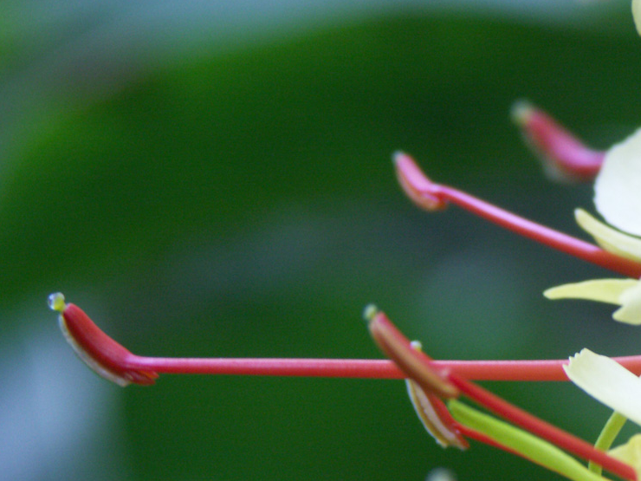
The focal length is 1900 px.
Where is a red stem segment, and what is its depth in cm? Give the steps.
Position in the image: (358, 370)
Endpoints: (67, 336), (640, 370)
Apparent size = sqrt((640 - 67)**2 + (370 - 336)**2) = 574 px
Actual size ~ 4.8 cm
Depth = focal length * actual size / apparent size = 1900 * 4.8 / 574 = 15.9 cm
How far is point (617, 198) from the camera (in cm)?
17.4
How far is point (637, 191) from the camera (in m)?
0.174
